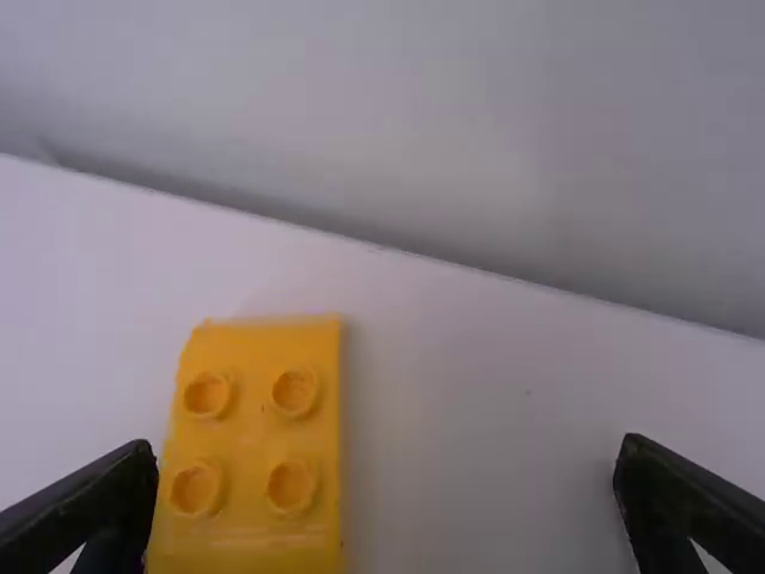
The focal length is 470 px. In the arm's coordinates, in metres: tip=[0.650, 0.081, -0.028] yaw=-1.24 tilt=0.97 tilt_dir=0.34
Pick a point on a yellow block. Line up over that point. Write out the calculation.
Yellow block: at (254, 444)
Where the gripper would land: (387, 471)
Gap right in the image: about -0.024 m
Gap up in the image: about 0.001 m
Image right, in the arm's axes = (cos(yaw), sin(yaw)) = (cos(-1.24), sin(-1.24)) = (0.325, -0.946)
Image up, in the arm's axes = (-sin(yaw), cos(yaw)) = (0.946, 0.325)
Move = gap right * image right + gap up * image up = -0.024 * (0.325, -0.946) + 0.001 * (0.946, 0.325) = (-0.007, 0.023) m
Target = tip + move = (0.650, 0.081) + (-0.007, 0.023) = (0.643, 0.104) m
Length of the move = sqrt((-0.007)^2 + 0.023^2) = 0.024 m
Lined up before moving (within 0.02 m)? 0.024 >= 0.02, so no
